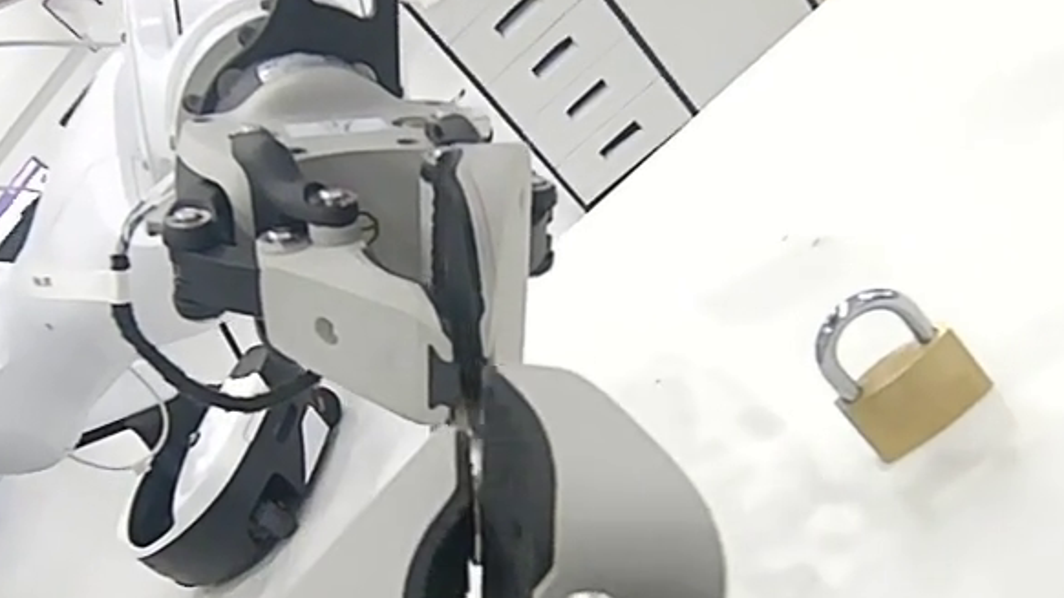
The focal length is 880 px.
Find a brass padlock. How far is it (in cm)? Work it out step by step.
Position in the image: (905, 390)
Opposite edges: (839, 406), (942, 328)
Size in pixels = sqrt((942 - 839)^2 + (406 - 328)^2) = 129 px
Physical size: about 4.1 cm
Depth = focal length * physical size / size in pixels = 880 * 4.1 / 129 = 28.0 cm
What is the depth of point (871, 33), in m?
0.498
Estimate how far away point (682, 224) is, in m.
0.532
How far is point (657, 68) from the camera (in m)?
2.036
